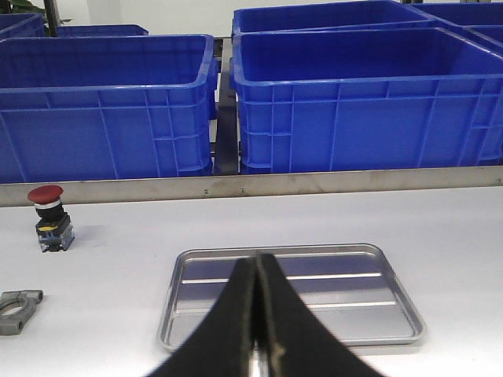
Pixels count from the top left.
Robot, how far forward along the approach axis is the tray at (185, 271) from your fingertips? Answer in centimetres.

About 27.5 centimetres, forward only.

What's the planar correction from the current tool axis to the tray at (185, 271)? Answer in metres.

You'd move 0.077 metres to the left and 0.179 metres down.

